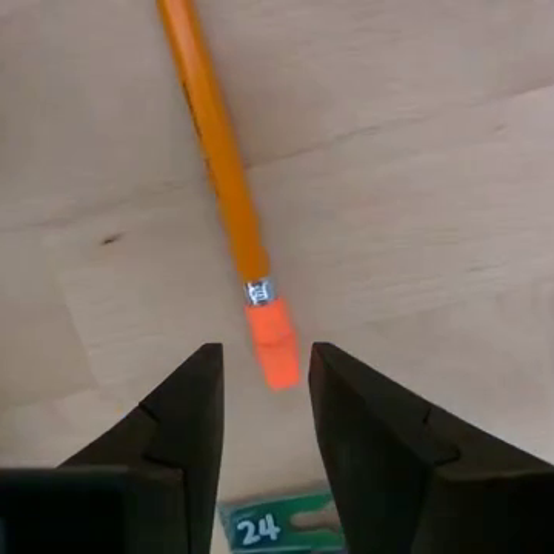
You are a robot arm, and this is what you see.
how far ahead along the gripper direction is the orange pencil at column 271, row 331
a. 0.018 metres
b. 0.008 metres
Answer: a.
